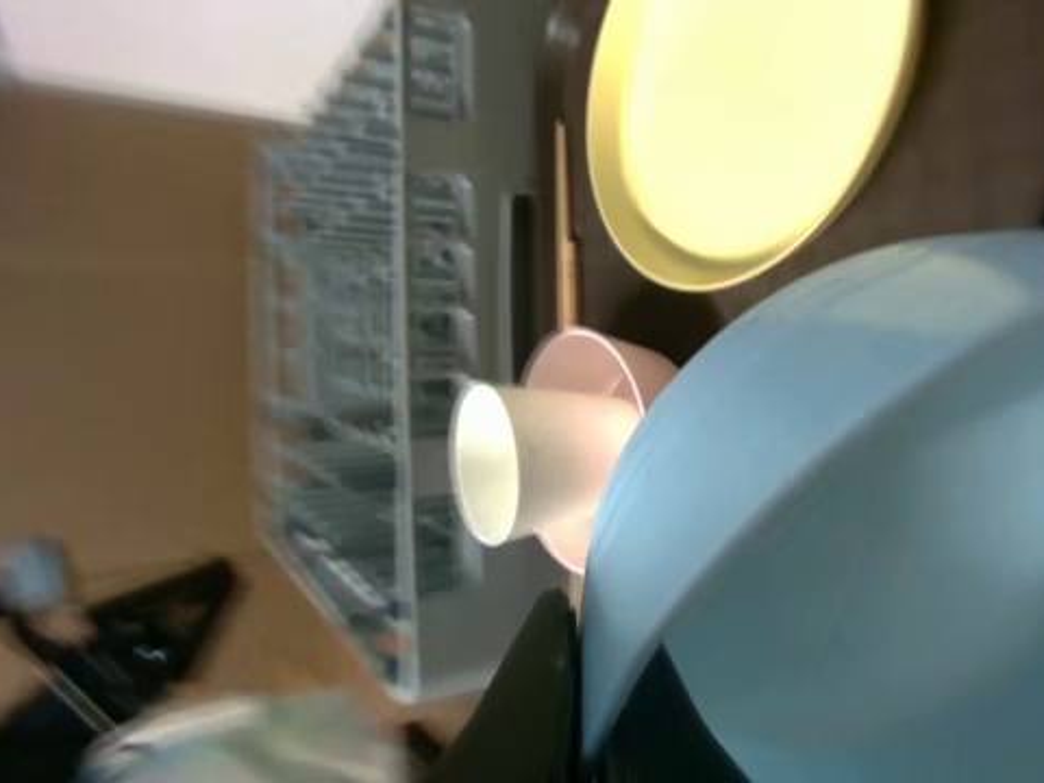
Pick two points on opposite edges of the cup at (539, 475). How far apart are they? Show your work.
Physical span: about 6.6 cm
Opposite edges: (535, 529), (548, 391)
Span in pixels = sqrt((548 - 535)^2 + (529 - 391)^2) = 139 px
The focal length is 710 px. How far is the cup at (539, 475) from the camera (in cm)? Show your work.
Depth = focal length * physical span / span in pixels = 710 * 6.6 / 139 = 33.7 cm
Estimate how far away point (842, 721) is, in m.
0.134
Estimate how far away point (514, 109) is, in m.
0.431
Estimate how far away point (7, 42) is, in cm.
74.8
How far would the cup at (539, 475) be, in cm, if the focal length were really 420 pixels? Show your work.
Depth = focal length * physical span / span in pixels = 420 * 6.6 / 139 = 19.9 cm
